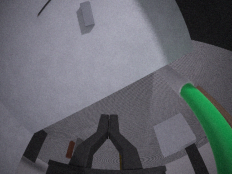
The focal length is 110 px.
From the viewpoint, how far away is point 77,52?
345 millimetres

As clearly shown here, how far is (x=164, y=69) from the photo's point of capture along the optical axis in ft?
1.857

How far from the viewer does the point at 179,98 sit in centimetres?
144.1

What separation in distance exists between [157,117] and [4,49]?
191.7 centimetres

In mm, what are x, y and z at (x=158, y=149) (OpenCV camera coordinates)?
(1049, 1526, 2170)

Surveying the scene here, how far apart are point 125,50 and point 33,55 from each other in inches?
14.52

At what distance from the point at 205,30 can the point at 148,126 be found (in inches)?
67.25

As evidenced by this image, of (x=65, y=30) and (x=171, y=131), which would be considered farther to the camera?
(x=171, y=131)

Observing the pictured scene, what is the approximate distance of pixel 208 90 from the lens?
4.537 ft

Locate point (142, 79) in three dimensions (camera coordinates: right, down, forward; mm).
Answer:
(324, -91, 1277)

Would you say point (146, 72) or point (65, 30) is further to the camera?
point (146, 72)

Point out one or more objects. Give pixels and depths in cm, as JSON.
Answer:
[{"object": "pen", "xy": [43, 7], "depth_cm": 24.5}, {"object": "block", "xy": [87, 14], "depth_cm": 26.4}]

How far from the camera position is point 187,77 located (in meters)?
1.267

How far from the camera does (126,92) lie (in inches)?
53.49

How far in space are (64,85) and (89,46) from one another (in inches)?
7.69

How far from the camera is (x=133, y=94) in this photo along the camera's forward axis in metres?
1.378

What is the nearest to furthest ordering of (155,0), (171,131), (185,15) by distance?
(155,0), (185,15), (171,131)

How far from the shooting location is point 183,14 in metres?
0.365
